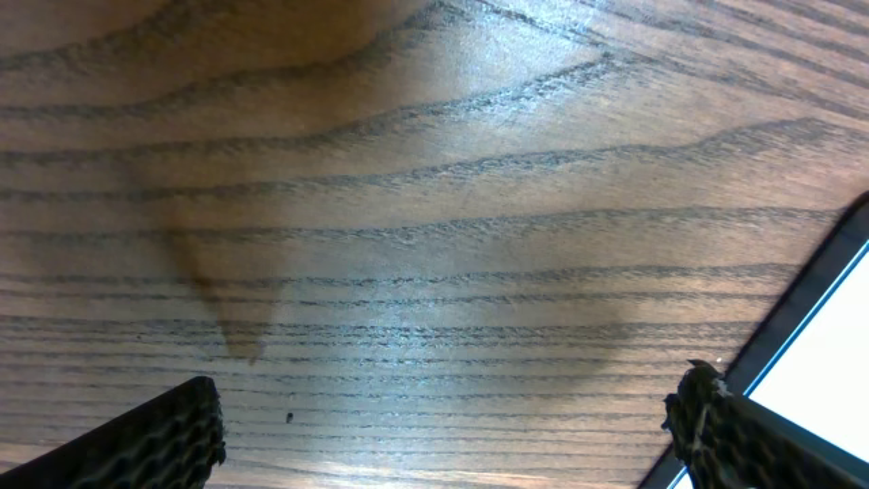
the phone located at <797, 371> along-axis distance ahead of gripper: 2.6 centimeters.
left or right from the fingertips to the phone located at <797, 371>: Right.
